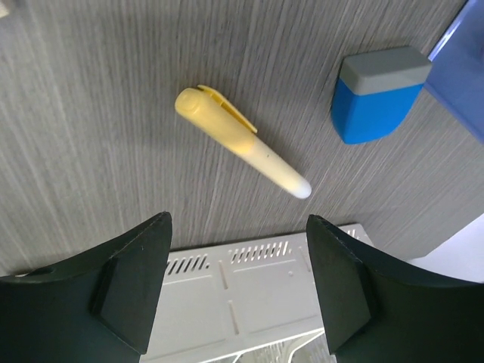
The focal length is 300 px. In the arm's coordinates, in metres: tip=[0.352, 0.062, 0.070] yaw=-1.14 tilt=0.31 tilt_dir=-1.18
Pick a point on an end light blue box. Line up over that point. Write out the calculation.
End light blue box: pixel (380, 83)
Where the gripper would land: (212, 147)
Error right in the picture ≈ 0.086 m
Error up in the picture ≈ 0.043 m
Picture right, in the arm's axes = (cos(yaw), sin(yaw)) = (cos(-1.14), sin(-1.14)) = (0.418, -0.909)
Picture up, in the arm's axes = (-sin(yaw), cos(yaw)) = (0.909, 0.418)
Move = error right × picture right + error up × picture up = 0.086 × (0.418, -0.909) + 0.043 × (0.909, 0.418) = (0.075, -0.060) m
Target = tip + move = (0.352, 0.062) + (0.075, -0.060) = (0.427, 0.002) m
Distance to move = √(0.075² + (-0.060)²) = 0.096 m
Lined up before the move (within 0.02 m)? 0.096 ≥ 0.02, so no
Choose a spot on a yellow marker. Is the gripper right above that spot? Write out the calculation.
Yellow marker: pixel (200, 105)
Where the gripper would land: (212, 147)
Error right in the picture ≈ -0.006 m
Error up in the picture ≈ 0.045 m
Picture right, in the arm's axes = (cos(yaw), sin(yaw)) = (cos(-1.14), sin(-1.14)) = (0.418, -0.909)
Picture up, in the arm's axes = (-sin(yaw), cos(yaw)) = (0.909, 0.418)
Move = error right × picture right + error up × picture up = -0.006 × (0.418, -0.909) + 0.045 × (0.909, 0.418) = (0.038, 0.024) m
Target = tip + move = (0.352, 0.062) + (0.038, 0.024) = (0.390, 0.086) m
Distance to move = √(0.038² + 0.024²) = 0.045 m
Lined up (within 0.02 m)? 0.045 ≥ 0.02, so no
